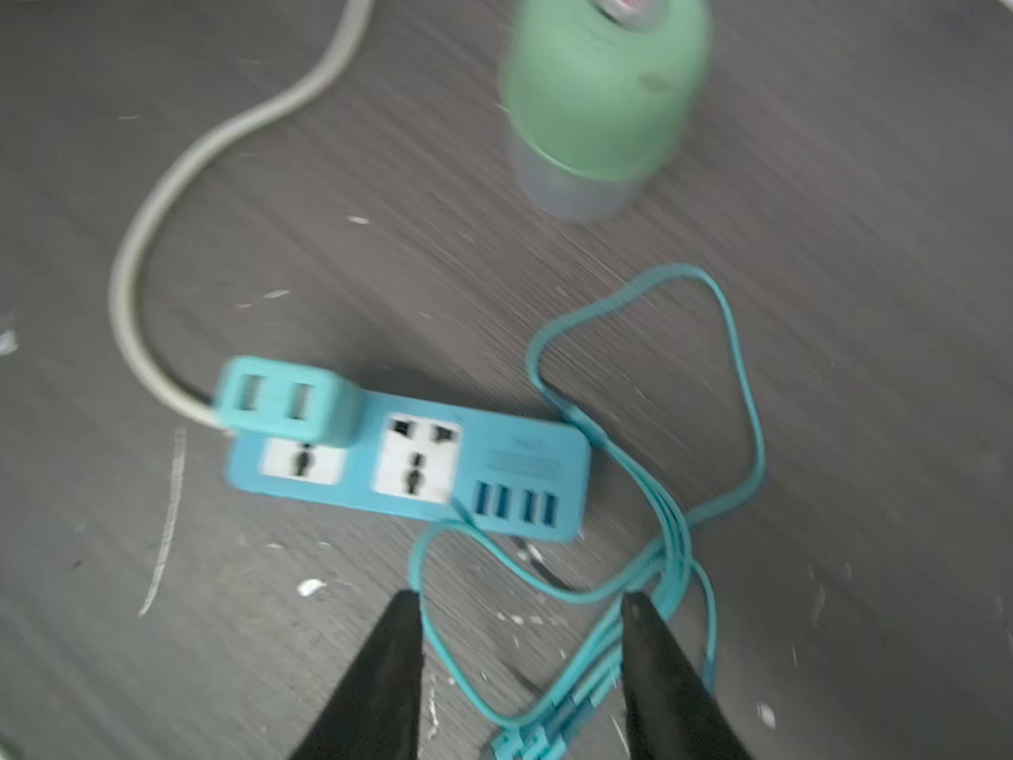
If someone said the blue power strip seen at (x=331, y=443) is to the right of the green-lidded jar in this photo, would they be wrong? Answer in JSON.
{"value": "yes"}
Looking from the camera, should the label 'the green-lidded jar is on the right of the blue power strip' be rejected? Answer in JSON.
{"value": "no"}
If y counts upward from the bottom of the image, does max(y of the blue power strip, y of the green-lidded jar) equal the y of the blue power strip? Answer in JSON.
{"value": "no"}
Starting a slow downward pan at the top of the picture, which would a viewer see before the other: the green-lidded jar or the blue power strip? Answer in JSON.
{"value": "the green-lidded jar"}
